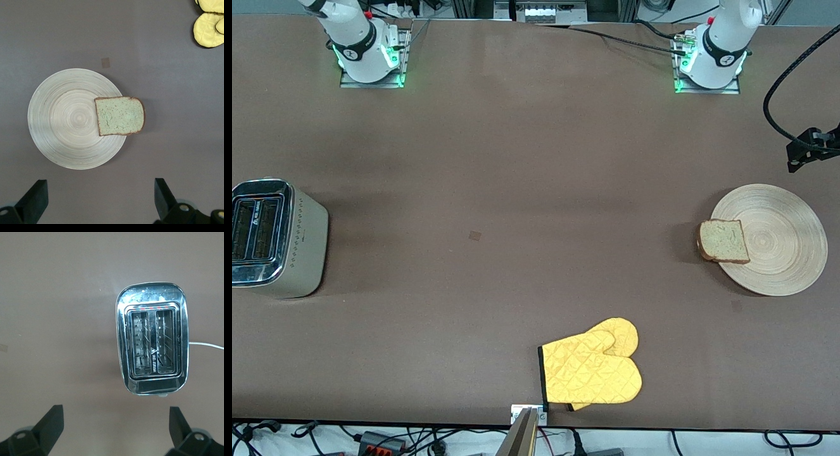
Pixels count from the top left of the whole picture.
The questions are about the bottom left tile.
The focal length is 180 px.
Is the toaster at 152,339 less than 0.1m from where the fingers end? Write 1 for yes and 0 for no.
0
